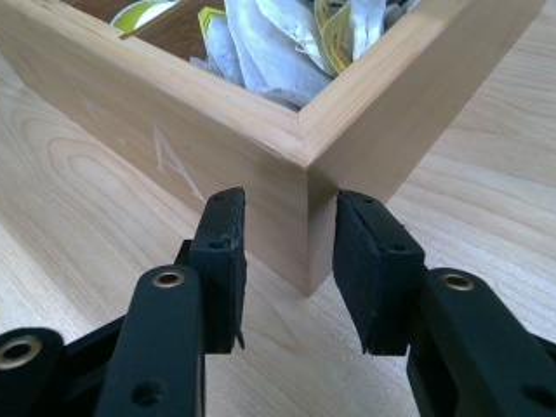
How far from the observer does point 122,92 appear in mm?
126

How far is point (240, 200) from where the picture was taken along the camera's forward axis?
9.6 cm

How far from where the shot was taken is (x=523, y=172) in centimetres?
16.6

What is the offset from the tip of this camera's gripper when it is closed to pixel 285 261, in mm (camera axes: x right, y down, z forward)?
(-1, 12, 20)

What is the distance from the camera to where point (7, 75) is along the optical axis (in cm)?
24.3

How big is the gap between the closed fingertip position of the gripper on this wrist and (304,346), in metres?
0.047

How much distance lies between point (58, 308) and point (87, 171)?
73mm

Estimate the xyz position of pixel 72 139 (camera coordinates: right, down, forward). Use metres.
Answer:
(-0.113, -0.038, 0.201)

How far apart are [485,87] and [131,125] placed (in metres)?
0.174

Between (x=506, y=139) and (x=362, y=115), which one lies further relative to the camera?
(x=506, y=139)

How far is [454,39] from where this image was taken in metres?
0.121

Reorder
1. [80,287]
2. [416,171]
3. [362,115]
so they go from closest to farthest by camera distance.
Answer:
[362,115]
[80,287]
[416,171]

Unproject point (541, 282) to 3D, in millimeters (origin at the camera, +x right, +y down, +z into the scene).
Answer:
(94, 27, 139)

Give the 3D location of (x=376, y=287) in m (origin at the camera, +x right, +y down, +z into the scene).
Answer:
(0.019, 0.016, 0.075)

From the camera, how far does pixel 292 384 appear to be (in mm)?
126

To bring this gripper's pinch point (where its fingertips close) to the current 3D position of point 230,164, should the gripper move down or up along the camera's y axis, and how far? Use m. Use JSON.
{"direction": "up", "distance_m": 0.018}

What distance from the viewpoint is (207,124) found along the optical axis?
99 millimetres

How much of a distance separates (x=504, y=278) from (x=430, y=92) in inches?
2.87

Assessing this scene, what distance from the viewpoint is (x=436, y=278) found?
0.071 meters

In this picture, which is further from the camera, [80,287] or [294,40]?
[80,287]

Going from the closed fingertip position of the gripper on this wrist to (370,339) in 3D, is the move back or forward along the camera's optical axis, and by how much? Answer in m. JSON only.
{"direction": "back", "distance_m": 0.034}

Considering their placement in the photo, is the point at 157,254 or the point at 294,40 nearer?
the point at 294,40

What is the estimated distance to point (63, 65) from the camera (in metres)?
0.151

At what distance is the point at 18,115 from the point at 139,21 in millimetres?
124

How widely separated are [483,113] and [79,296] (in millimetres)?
202

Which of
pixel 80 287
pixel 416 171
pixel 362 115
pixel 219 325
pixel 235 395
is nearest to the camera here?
pixel 219 325

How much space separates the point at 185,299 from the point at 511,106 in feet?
0.632
